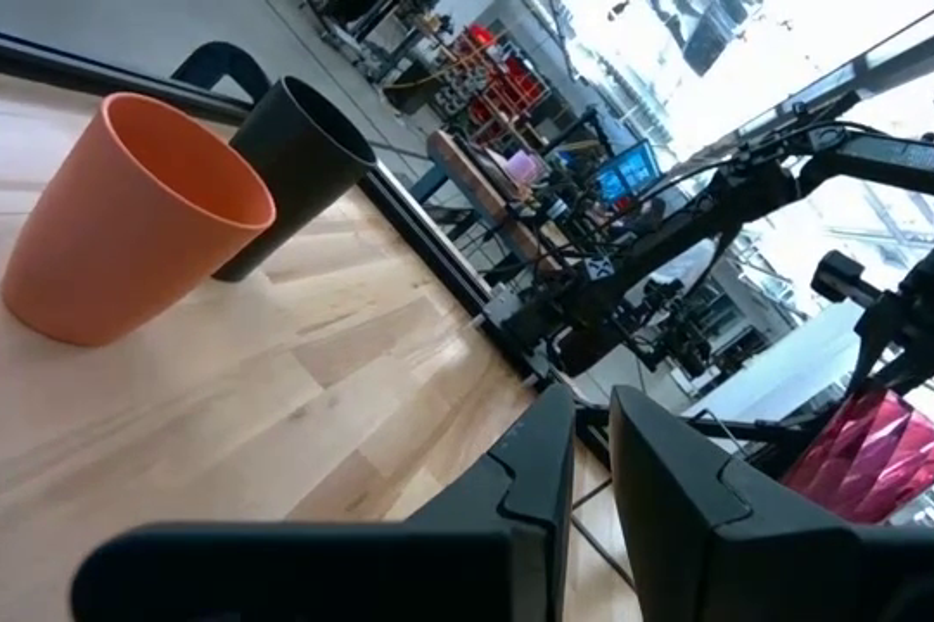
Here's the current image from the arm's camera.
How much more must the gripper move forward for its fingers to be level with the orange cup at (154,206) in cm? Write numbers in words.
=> twelve centimetres
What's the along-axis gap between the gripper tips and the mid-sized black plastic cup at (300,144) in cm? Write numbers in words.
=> twenty-five centimetres
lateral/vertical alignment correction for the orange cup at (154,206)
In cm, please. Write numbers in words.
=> left by seventeen centimetres / up by two centimetres
